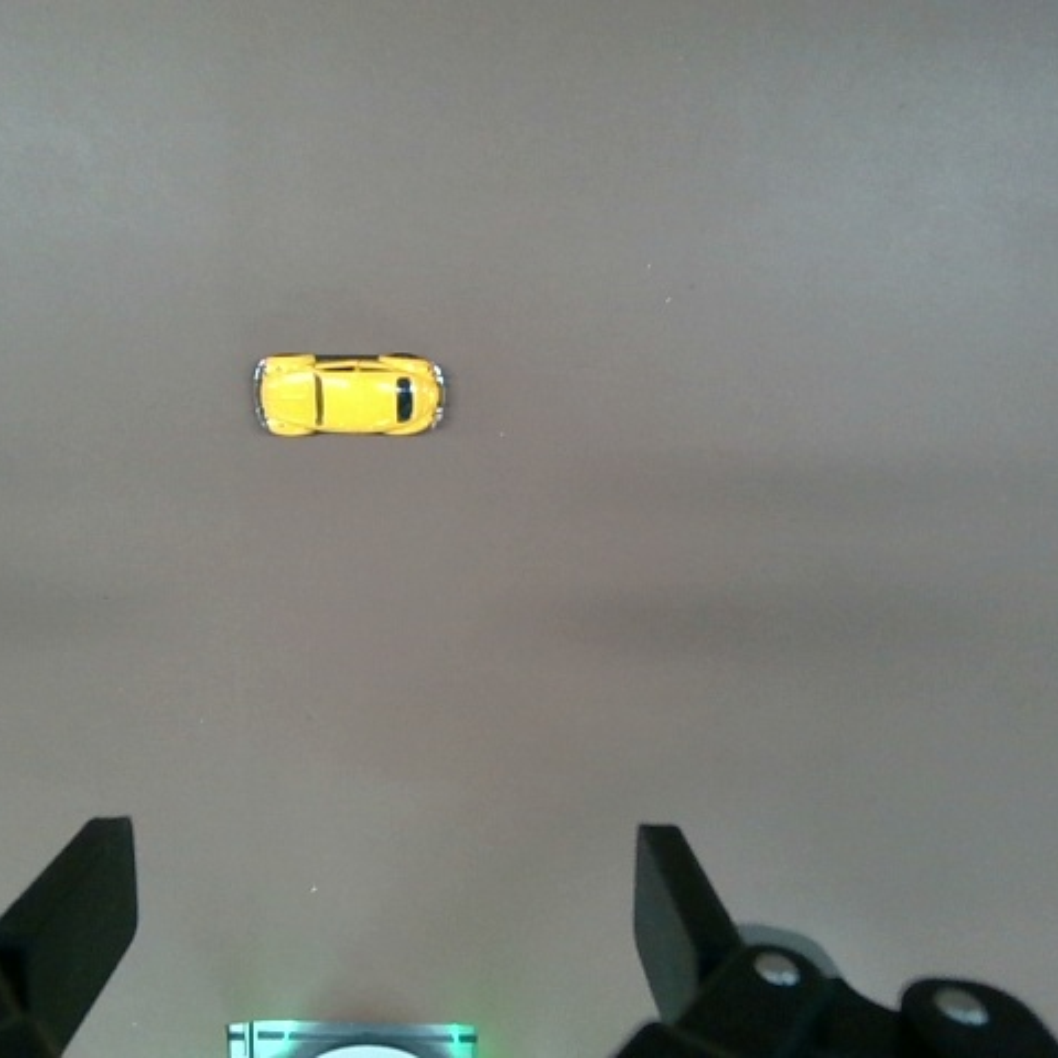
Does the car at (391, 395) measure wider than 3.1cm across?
yep
